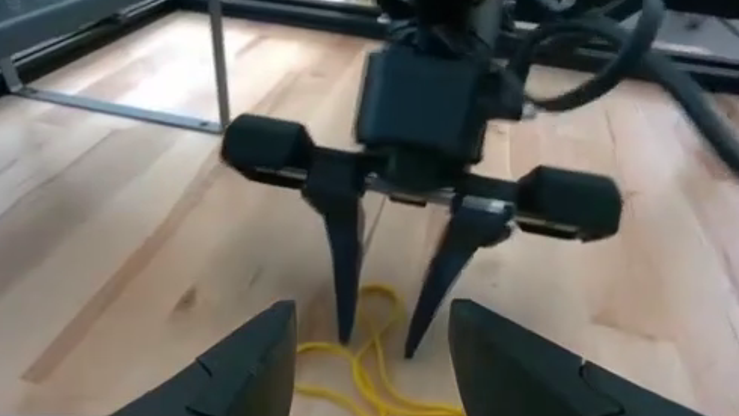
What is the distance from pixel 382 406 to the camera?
21.6cm

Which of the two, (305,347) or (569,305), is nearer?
(305,347)

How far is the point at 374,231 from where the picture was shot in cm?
32.0

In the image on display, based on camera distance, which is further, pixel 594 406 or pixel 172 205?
pixel 172 205

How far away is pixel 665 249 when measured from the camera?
33.8cm

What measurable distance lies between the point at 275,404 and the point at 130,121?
1.280 feet

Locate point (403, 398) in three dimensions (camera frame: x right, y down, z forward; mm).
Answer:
(15, 88, 223)

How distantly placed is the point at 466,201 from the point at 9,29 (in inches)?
8.05

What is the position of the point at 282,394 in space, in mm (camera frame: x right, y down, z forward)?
(-16, 34, 86)

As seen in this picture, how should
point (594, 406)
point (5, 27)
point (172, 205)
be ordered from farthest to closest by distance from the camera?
point (172, 205) → point (5, 27) → point (594, 406)

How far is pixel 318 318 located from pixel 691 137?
1.382ft

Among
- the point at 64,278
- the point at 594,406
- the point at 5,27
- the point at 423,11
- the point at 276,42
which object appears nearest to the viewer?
the point at 594,406

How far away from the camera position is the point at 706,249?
0.343 metres

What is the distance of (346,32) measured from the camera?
641 mm

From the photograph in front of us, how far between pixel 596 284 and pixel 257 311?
20.2 centimetres

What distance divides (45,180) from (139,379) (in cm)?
19.4

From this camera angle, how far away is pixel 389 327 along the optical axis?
10.06 inches

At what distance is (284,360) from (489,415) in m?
0.038

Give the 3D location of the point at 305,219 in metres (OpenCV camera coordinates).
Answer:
(-0.043, 0.008, 0.322)

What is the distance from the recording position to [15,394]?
0.198m

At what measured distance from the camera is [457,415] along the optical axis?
219mm

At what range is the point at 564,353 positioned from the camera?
8.0 cm

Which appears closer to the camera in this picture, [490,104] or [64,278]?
[490,104]
